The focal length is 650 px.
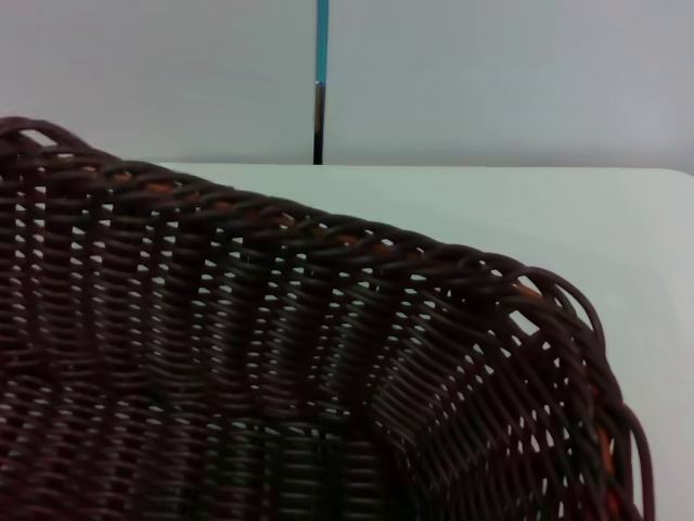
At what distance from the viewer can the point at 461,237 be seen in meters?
0.473

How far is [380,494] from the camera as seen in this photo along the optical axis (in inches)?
12.50

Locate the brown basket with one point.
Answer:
(271,358)
